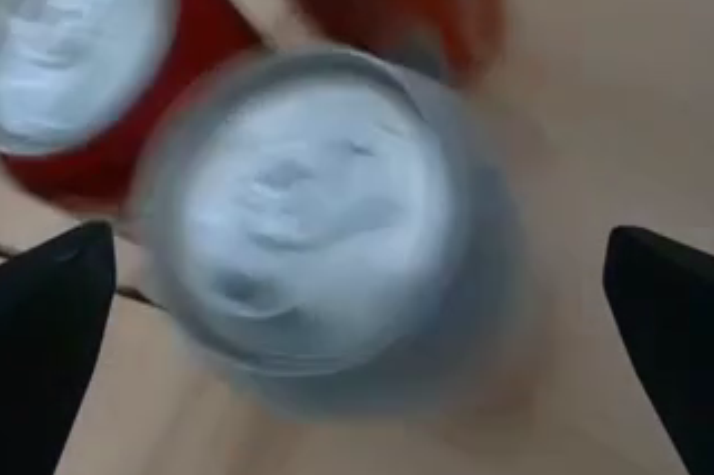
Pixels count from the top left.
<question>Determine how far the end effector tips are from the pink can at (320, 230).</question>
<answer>I'd put it at 1.4 centimetres.</answer>
